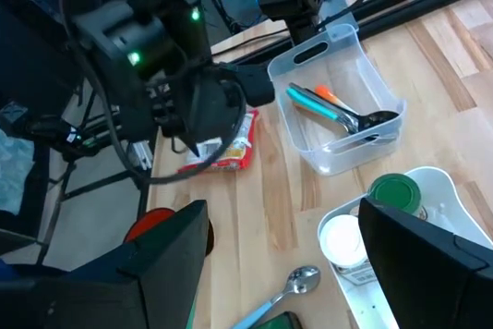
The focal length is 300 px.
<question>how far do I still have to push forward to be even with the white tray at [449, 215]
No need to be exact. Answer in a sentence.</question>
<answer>The forward distance from the fingertips along the tool axis to the white tray is 179 mm.</answer>
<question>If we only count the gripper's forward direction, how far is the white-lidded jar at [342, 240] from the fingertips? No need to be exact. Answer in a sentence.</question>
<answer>Depth-wise, along the approach, the white-lidded jar at [342, 240] lies in front of the fingers by 124 mm.</answer>
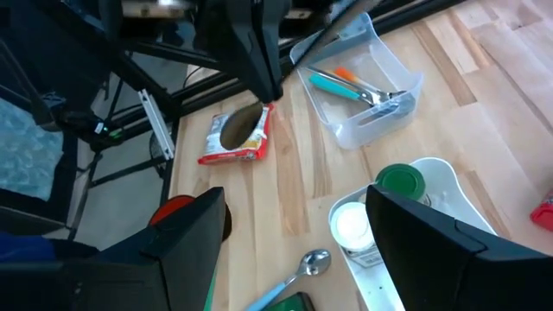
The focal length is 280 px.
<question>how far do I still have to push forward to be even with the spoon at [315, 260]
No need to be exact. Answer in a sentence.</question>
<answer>The forward distance from the fingertips along the tool axis to the spoon at [315, 260] is 196 mm.</answer>
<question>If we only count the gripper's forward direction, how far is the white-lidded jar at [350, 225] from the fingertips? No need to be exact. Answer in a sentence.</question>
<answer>Depth-wise, along the approach, the white-lidded jar at [350, 225] lies in front of the fingers by 127 mm.</answer>
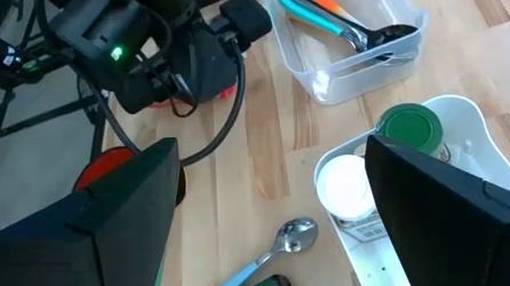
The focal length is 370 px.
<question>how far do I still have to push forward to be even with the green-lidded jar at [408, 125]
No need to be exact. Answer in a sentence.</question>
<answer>The forward distance from the fingertips along the tool axis to the green-lidded jar at [408, 125] is 141 mm.</answer>
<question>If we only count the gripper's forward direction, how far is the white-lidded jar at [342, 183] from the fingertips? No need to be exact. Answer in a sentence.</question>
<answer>Depth-wise, along the approach, the white-lidded jar at [342, 183] lies in front of the fingers by 126 mm.</answer>
